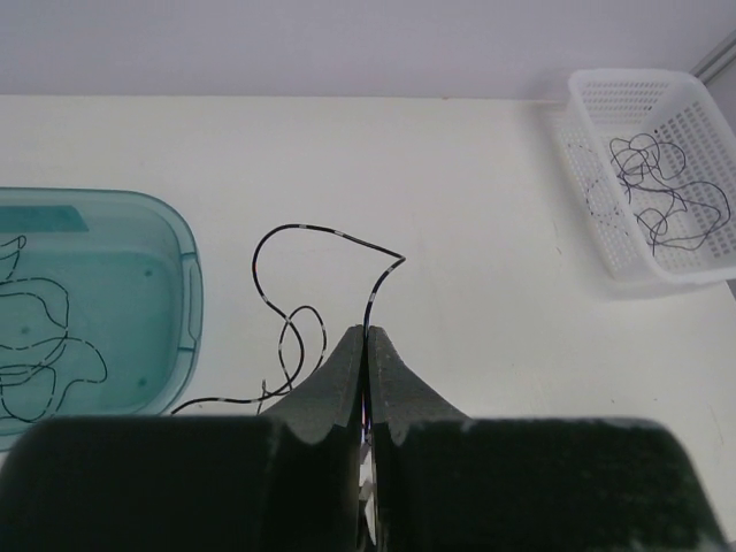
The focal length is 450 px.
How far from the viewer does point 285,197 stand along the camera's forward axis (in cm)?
60.5

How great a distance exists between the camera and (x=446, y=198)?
2.134 feet

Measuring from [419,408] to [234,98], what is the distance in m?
0.67

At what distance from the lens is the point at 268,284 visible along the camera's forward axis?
1.828ft

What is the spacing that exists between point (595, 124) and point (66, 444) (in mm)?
876

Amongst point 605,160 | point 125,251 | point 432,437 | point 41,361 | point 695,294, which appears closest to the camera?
point 432,437

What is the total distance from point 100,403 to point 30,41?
43.3 cm

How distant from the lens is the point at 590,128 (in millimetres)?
613

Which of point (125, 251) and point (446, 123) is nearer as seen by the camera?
point (125, 251)

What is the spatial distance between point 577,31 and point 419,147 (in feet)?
0.92

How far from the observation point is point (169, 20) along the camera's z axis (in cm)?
52.5

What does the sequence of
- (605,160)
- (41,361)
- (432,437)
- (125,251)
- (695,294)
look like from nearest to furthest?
(432,437), (41,361), (125,251), (605,160), (695,294)

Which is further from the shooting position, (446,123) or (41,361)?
(446,123)

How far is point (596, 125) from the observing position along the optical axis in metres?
0.74

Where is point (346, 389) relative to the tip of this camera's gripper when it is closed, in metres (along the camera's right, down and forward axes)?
(0.000, 0.004, -0.059)

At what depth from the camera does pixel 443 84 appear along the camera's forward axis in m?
0.69

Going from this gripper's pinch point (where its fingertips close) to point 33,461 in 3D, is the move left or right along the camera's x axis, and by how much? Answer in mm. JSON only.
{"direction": "left", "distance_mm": 20}

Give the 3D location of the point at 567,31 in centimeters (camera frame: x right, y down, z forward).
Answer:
(31.1, -36.7, 62.2)

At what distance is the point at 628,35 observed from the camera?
0.65m

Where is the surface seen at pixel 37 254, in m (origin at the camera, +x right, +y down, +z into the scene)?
(-0.364, -0.038, 0.520)

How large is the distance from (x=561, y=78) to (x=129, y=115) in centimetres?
66.9

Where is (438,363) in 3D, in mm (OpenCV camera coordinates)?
(107, 97, 558)

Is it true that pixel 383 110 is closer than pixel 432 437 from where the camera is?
No

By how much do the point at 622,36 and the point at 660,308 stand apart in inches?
16.24

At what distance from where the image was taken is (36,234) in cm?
50.9

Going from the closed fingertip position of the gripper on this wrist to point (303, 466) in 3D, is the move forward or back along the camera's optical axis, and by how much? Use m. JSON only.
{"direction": "back", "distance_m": 0.107}

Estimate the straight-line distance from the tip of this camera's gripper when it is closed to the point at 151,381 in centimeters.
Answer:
41.8
